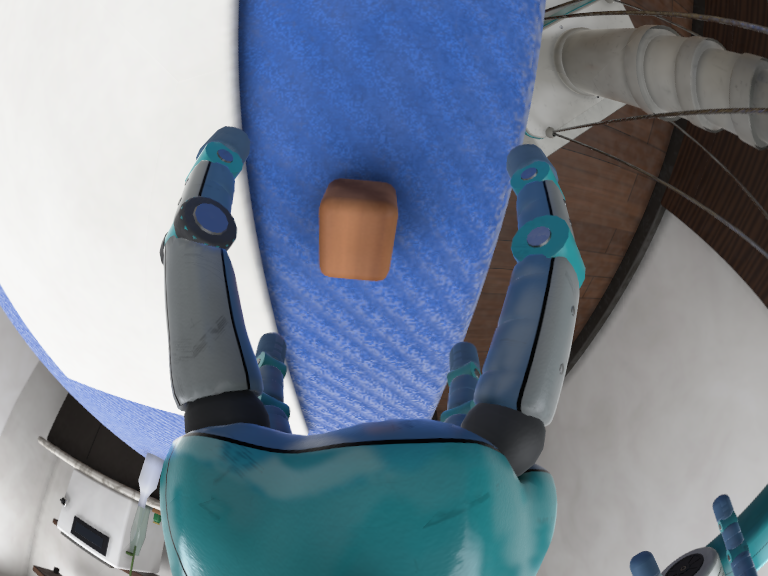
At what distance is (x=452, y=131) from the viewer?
6.70 inches

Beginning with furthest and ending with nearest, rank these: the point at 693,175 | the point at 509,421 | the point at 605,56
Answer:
the point at 693,175 > the point at 605,56 > the point at 509,421

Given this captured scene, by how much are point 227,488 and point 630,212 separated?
4.750 ft

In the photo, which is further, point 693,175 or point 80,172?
point 693,175

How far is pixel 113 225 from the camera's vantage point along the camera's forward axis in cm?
18.6

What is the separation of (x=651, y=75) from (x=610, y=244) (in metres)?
1.01

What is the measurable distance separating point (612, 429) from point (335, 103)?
1.70 meters

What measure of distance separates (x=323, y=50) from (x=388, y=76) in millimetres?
42

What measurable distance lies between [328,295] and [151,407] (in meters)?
0.50

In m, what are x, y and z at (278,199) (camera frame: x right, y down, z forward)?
(-0.074, -0.062, 0.199)

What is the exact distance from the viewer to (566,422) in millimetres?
1501

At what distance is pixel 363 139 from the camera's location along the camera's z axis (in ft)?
0.57

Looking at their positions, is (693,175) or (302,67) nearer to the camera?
(302,67)

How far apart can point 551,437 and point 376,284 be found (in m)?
2.02

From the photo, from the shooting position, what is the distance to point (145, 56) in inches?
4.32

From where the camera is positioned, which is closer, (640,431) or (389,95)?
(389,95)

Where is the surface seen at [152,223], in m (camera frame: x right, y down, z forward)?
(-0.183, -0.051, 0.189)

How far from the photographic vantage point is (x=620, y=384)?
111.4 centimetres

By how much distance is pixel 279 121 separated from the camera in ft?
0.54

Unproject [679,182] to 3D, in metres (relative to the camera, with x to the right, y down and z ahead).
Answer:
(1.133, -0.405, 0.724)

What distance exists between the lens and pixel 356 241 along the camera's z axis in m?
0.17

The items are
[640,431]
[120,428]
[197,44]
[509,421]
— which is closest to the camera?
[509,421]

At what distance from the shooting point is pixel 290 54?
13.7cm
